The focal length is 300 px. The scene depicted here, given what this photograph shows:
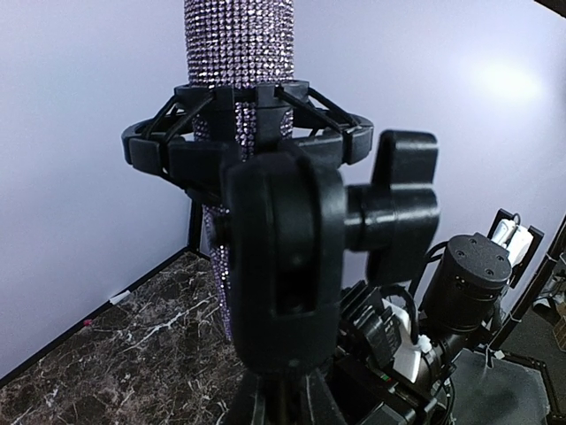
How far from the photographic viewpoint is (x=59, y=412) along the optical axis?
0.372 meters

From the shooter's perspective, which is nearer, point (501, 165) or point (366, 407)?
point (366, 407)

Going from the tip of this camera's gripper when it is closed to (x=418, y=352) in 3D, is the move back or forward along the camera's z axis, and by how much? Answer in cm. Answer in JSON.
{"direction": "forward", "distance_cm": 9.0}

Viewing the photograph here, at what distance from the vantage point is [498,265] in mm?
183

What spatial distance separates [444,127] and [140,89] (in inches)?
26.78

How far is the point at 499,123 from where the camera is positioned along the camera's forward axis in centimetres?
54.1

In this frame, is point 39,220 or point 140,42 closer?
point 39,220

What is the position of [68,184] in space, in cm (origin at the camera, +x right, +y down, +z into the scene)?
(-39.1, -5.5, 48.0)

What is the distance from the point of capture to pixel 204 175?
0.077 metres

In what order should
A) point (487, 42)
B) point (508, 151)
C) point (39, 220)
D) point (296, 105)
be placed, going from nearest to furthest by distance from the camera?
point (296, 105) → point (39, 220) → point (487, 42) → point (508, 151)

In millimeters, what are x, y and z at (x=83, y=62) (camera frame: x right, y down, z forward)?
(-338, -266, 414)

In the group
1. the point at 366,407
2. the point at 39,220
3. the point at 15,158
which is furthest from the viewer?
the point at 39,220

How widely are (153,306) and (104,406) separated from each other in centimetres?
29.5

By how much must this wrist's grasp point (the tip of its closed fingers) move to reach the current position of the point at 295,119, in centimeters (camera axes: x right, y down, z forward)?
(0.5, -8.7, 1.1)

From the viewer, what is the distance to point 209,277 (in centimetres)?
83.9

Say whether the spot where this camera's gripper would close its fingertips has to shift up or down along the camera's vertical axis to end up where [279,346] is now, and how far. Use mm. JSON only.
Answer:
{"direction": "up", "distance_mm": 30}

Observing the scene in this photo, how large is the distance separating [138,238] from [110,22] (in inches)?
20.37

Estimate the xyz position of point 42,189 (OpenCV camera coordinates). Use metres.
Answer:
(-0.412, -0.042, 0.427)

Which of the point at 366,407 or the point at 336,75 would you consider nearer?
the point at 366,407

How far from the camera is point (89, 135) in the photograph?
0.492 m

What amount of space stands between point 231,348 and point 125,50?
2.193ft

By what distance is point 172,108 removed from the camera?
102 mm

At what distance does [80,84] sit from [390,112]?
65.0cm

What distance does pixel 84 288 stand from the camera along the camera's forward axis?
58.5cm

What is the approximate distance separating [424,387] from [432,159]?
0.665ft

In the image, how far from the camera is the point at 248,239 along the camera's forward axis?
0.044 metres

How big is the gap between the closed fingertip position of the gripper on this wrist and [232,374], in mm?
562
